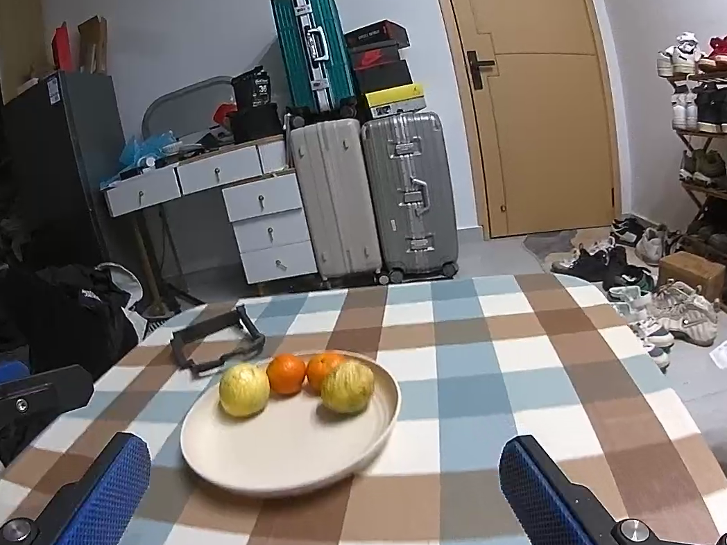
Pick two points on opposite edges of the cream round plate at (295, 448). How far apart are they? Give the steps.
True size ≈ 18.6 cm
Opposite edges: (183, 455), (399, 405)
Apparent size = √((399 − 183)² + (455 − 405)²) = 222 px
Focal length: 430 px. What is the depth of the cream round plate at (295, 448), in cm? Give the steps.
Depth = focal length × true size ÷ apparent size = 430 × 18.6 ÷ 222 = 36.0 cm
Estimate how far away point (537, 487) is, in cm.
8.7
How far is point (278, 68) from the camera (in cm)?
196.5
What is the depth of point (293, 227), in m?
1.857
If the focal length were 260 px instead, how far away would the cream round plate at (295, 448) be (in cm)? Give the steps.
Depth = focal length × true size ÷ apparent size = 260 × 18.6 ÷ 222 = 21.8 cm
